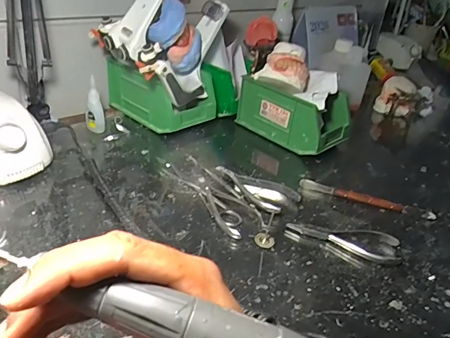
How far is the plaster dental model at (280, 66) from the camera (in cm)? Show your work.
Edge pixels: (251, 75), (305, 89)
Real size ≈ 8.9 cm
Apparent size = √((305 - 251)² + (89 - 75)²) = 56 px
Focal length ≈ 400 px
Depth = focal length × real size / apparent size = 400 × 8.9 / 56 = 63.6 cm
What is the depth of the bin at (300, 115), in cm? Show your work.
Edge pixels: (237, 107), (351, 127)
Real size ≈ 19.4 cm
Apparent size = √((351 - 237)² + (127 - 107)²) = 116 px
Depth = focal length × real size / apparent size = 400 × 19.4 / 116 = 66.9 cm
